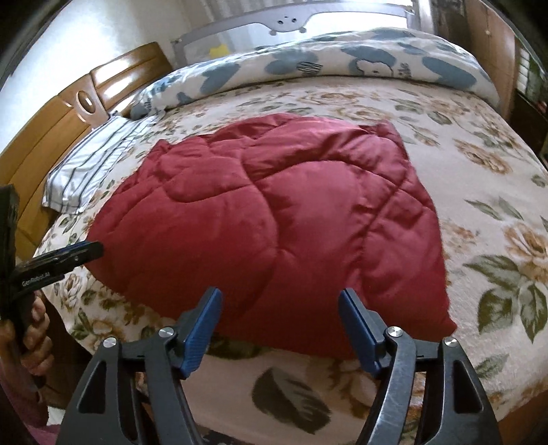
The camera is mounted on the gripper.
please estimate depth for the point at <359, 231>
=> 15.8 cm.
please estimate depth for the point at <184, 187>
=> 20.9 cm.
please estimate depth for the point at <154, 184>
=> 25.2 cm.
please estimate depth for the point at <210, 217>
=> 17.4 cm.
please estimate depth for the point at <270, 101>
=> 59.5 cm.
please estimate depth for the point at <107, 196>
=> 51.8 cm.
